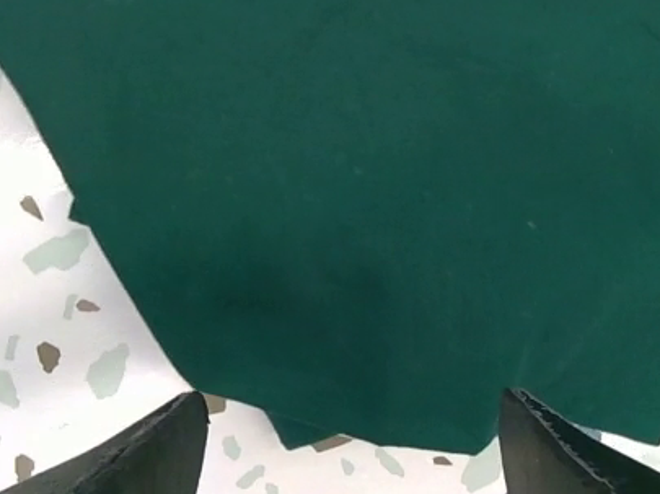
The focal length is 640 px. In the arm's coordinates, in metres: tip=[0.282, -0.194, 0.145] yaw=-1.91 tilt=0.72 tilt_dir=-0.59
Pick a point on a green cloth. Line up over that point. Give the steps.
Green cloth: pixel (404, 158)
Spot straight below the gripper: (312, 329)
Error right in the image ≈ 0.033 m
Error up in the image ≈ 0.060 m
Image right, in the arm's axes = (cos(yaw), sin(yaw)) = (cos(-1.91), sin(-1.91)) = (-0.333, -0.943)
Image up, in the arm's axes = (-sin(yaw), cos(yaw)) = (0.943, -0.333)
Move = error right · image right + error up · image up = 0.033 · (-0.333, -0.943) + 0.060 · (0.943, -0.333) = (0.046, -0.051) m
Goal = tip + move = (0.282, -0.194) + (0.046, -0.051) = (0.328, -0.245) m
Length of the move = √(0.046² + (-0.051)²) = 0.069 m
Lined up before moving (within 0.02 m)? 0.069 ≥ 0.02, so no
